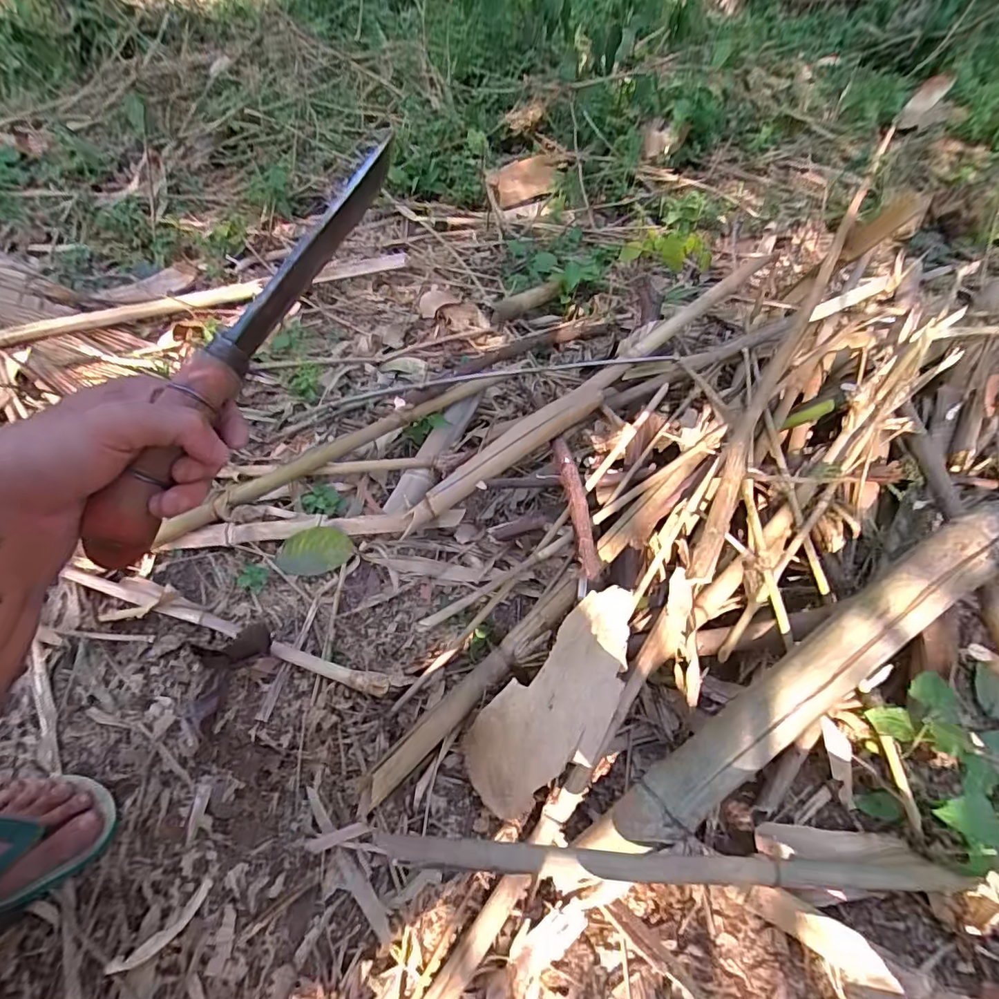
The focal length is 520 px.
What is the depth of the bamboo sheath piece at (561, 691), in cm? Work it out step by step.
Endpoints: (634, 603), (471, 785)
True span ~ 25.1 cm
Apparent span = sqrt((634 - 471)**2 + (785 - 603)**2) = 244 px
Distance from the camera = focal length * true span / apparent span = 520 * 25.1 / 244 = 53.5 cm
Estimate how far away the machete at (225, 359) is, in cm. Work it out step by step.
Endpoints: (385, 138), (105, 570)
True span ~ 32.4 cm
Apparent span = sqrt((385 - 105)**2 + (570 - 138)**2) = 515 px
Distance from the camera = focal length * true span / apparent span = 520 * 32.4 / 515 = 32.7 cm
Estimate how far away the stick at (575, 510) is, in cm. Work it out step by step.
Endpoints: (560, 437), (596, 582)
True span ~ 18.9 cm
Apparent span = sqrt((596 - 560)**2 + (582 - 437)**2) = 149 px
Distance from the camera = focal length * true span / apparent span = 520 * 18.9 / 149 = 66.0 cm
